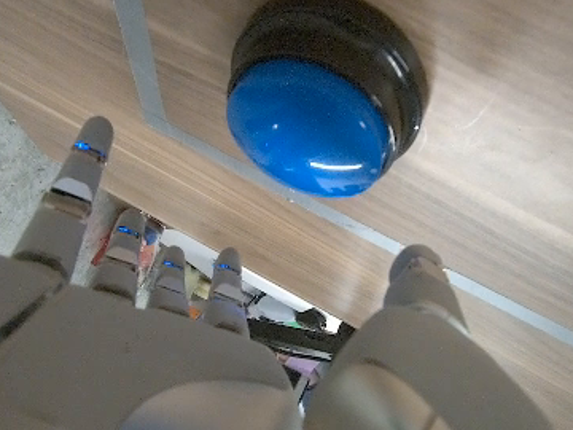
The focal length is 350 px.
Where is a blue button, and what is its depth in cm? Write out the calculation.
Position in the image: (307, 129)
Edges: (232, 90), (382, 165)
Apparent size = sqrt((382 - 232)^2 + (165 - 90)^2) = 168 px
Real size ≈ 6.6 cm
Distance = focal length * real size / apparent size = 350 * 6.6 / 168 = 13.8 cm
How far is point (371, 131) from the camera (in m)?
0.130
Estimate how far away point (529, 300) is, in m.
0.228
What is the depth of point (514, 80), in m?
0.124
